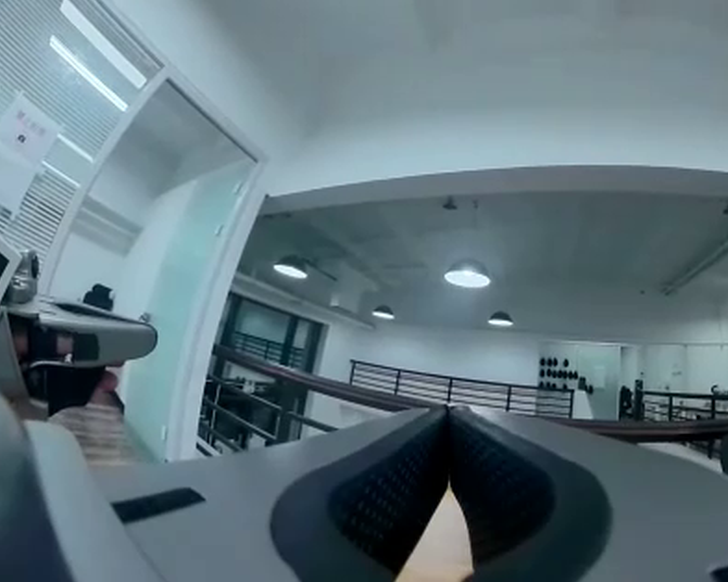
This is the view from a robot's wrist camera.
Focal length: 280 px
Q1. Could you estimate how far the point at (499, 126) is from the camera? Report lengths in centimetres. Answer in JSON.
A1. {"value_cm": 136}

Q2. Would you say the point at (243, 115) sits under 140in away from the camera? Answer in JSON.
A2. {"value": true}

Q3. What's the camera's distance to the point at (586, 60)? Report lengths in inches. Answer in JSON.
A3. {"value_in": 46}

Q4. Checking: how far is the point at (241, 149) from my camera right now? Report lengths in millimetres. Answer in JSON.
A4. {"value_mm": 2055}

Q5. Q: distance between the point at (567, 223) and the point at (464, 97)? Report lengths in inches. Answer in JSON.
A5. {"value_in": 120}

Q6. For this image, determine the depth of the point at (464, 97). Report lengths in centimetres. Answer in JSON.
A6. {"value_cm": 160}

